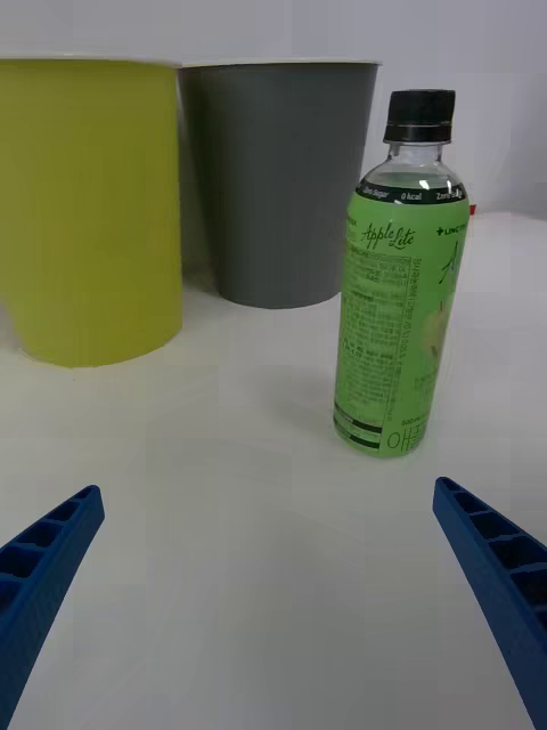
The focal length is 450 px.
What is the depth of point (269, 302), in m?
0.493
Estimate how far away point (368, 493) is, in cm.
26.1
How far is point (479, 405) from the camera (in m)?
0.335
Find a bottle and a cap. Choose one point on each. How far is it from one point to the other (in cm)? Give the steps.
Bottle: pixel (399, 303), depth ≈ 23.4 cm
Cap: pixel (421, 116), depth ≈ 20.3 cm
Gap across the image ≈ 8.1 cm
Depth gap = 23.4 − 20.3 = 3.1 cm
Total distance = √(gap across the image² + depth gap²) = √(8.1² + 3.1²) = 8.7 cm
